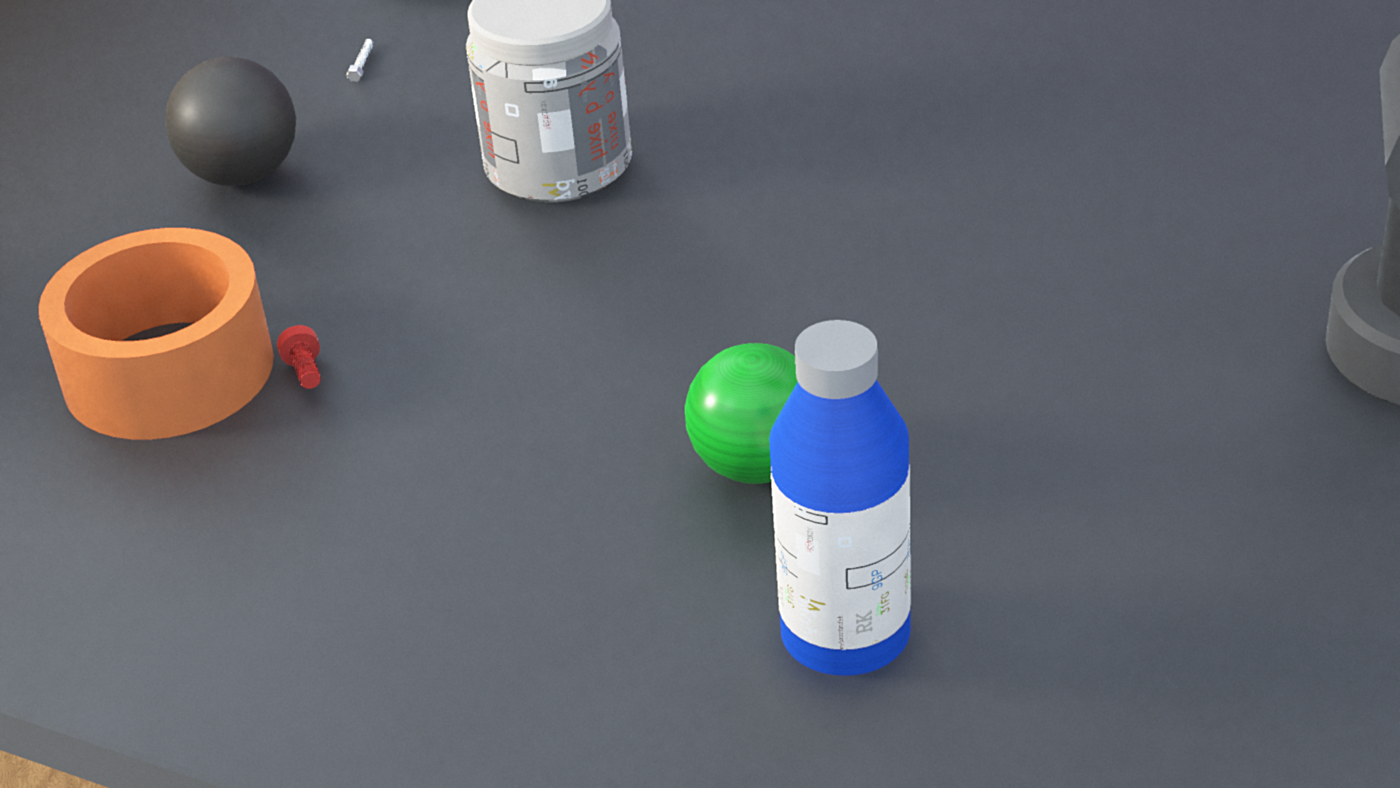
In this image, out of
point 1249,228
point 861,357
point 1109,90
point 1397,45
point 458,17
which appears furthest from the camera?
point 458,17

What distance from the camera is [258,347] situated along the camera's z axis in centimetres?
107.3

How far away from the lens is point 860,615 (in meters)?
0.90

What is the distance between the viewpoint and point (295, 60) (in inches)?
51.57

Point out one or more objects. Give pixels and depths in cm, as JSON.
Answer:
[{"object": "ball", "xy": [739, 409], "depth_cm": 96.8}, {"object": "jar", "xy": [549, 96], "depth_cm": 113.7}]

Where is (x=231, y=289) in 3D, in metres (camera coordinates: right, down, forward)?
(-0.215, -0.048, 1.062)

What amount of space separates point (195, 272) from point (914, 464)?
358mm

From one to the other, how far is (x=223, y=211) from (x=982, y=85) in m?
0.41

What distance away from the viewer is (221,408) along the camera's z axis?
106.2 centimetres

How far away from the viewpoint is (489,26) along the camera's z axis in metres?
1.13

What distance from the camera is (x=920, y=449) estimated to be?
1019 millimetres

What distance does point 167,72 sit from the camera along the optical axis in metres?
1.31

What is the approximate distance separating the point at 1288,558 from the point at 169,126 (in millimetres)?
600

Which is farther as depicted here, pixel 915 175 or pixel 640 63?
pixel 640 63

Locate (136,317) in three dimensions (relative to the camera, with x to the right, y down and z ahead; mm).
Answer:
(-272, -37, 1116)

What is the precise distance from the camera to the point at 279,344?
108.4 centimetres

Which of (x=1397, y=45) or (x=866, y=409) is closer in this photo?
(x=866, y=409)

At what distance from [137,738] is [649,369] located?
29.5 cm
